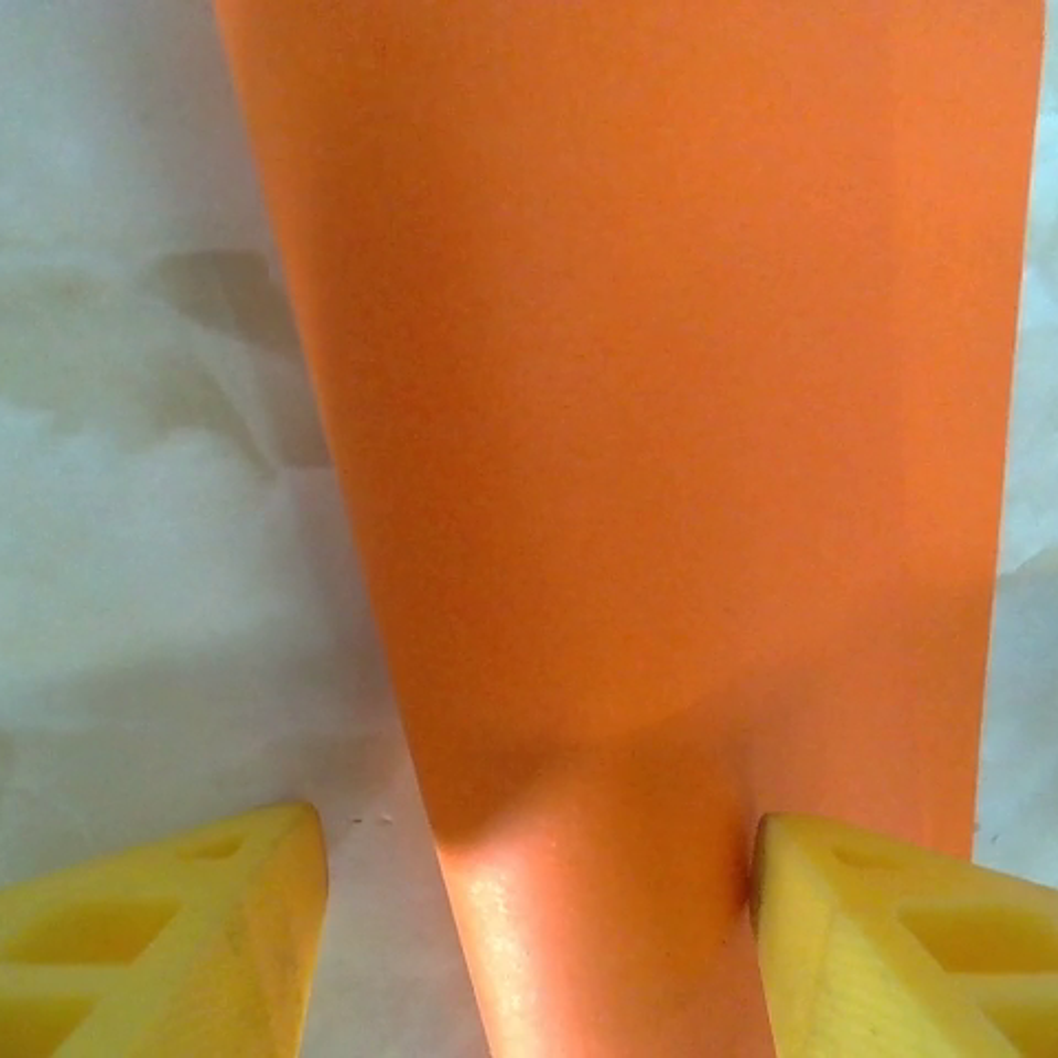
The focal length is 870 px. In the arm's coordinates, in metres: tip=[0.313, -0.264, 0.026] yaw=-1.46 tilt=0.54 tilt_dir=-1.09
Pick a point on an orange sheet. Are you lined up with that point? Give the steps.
Orange sheet: at (651, 274)
Going straight down, the gripper lands at: (529, 841)
Offset right in the picture ≈ 0.016 m
Offset up in the picture ≈ 0.060 m
Picture right, in the arm's axes = (cos(yaw), sin(yaw)) = (cos(-1.46), sin(-1.46)) = (0.111, -0.994)
Picture up, in the arm's axes = (-sin(yaw), cos(yaw)) = (0.994, 0.111)
Move = offset right × picture right + offset up × picture up = 0.016 × (0.111, -0.994) + 0.060 × (0.994, 0.111) = (0.061, -0.009) m
Goal = tip + move = (0.313, -0.264) + (0.061, -0.009) = (0.374, -0.273) m
Distance to move = √(0.061² + (-0.009)²) = 0.062 m
Lined up (within 0.02 m)? 0.062 ≥ 0.02, so no
